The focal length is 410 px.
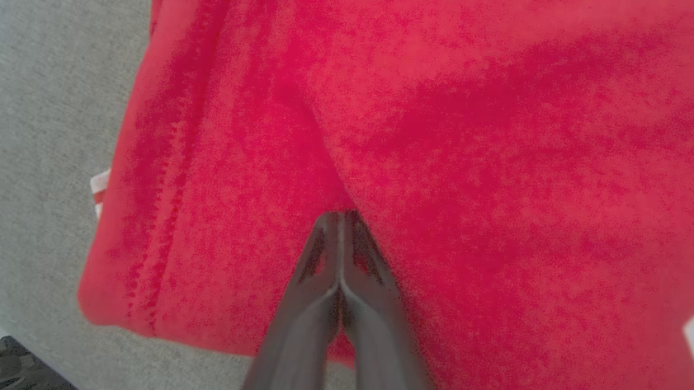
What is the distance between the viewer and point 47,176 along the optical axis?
0.142m

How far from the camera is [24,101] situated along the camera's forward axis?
0.148 meters

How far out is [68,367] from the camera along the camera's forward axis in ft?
0.447

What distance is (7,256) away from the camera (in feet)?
0.472

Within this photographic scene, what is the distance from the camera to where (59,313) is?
13.8 cm

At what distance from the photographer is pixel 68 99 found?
0.471 feet

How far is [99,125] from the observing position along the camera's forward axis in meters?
0.139

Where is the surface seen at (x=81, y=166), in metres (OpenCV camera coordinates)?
(-0.090, -0.010, 0.139)

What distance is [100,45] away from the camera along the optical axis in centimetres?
14.3

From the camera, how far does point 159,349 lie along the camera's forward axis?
0.129 m
